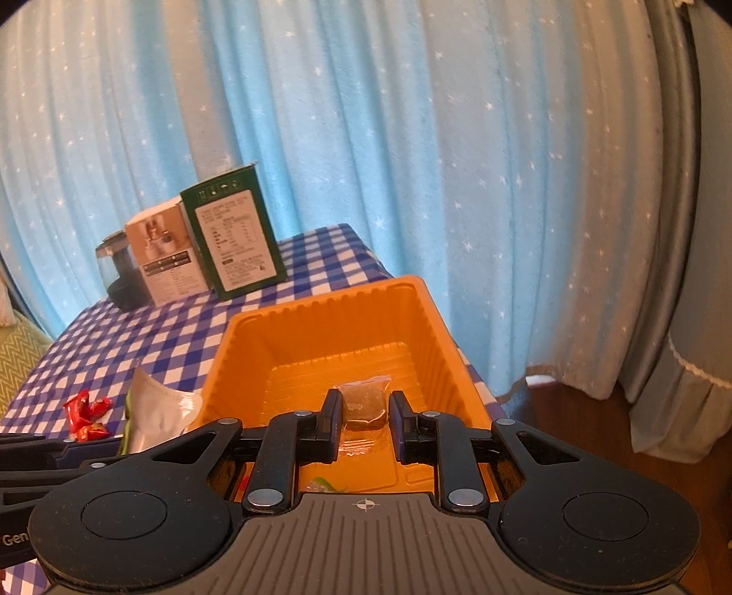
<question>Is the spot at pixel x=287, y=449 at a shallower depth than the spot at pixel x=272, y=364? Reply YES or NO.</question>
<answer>YES</answer>
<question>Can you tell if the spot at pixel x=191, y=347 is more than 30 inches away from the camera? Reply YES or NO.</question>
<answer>NO</answer>
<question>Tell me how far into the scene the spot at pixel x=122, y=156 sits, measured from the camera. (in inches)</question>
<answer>Maybe 28.3 inches.</answer>
